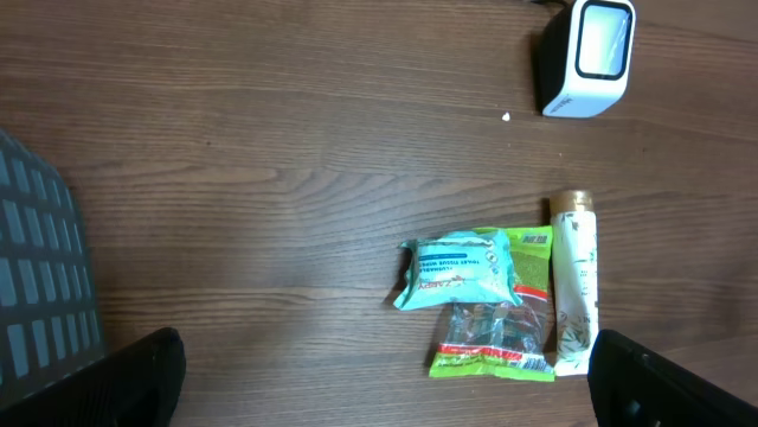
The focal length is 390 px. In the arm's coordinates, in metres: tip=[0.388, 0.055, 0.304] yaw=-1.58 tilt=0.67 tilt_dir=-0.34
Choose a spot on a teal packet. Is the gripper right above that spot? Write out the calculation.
Teal packet: at (458, 272)
Where the gripper would land: (301, 297)
Error right in the picture ≈ 0.147 m
Error up in the picture ≈ 0.028 m
Picture right, in the arm's axes = (cos(yaw), sin(yaw)) = (cos(-1.58), sin(-1.58)) = (-0.009, -1.000)
Picture up, in the arm's axes = (-sin(yaw), cos(yaw)) = (1.000, -0.009)
Move = error right × picture right + error up × picture up = 0.147 × (-0.009, -1.000) + 0.028 × (1.000, -0.009) = (0.027, -0.147) m
Target = tip + move = (0.388, 0.055) + (0.027, -0.147) = (0.415, -0.092) m
Length of the move = √(0.027² + (-0.147)²) = 0.149 m
Lined up (within 0.02 m)? 0.149 ≥ 0.02, so no
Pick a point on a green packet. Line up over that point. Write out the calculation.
Green packet: at (499, 332)
Where the gripper would land: (301, 297)
Error right in the picture ≈ 0.205 m
Error up in the picture ≈ -0.034 m
Picture right, in the arm's axes = (cos(yaw), sin(yaw)) = (cos(-1.58), sin(-1.58)) = (-0.009, -1.000)
Picture up, in the arm's axes = (-sin(yaw), cos(yaw)) = (1.000, -0.009)
Move = error right × picture right + error up × picture up = 0.205 × (-0.009, -1.000) + (-0.034) × (1.000, -0.009) = (-0.036, -0.205) m
Target = tip + move = (0.388, 0.055) + (-0.036, -0.205) = (0.352, -0.150) m
Length of the move = √((-0.036)² + (-0.205)²) = 0.208 m
Lined up before moving (within 0.02 m)? 0.208 ≥ 0.02, so no
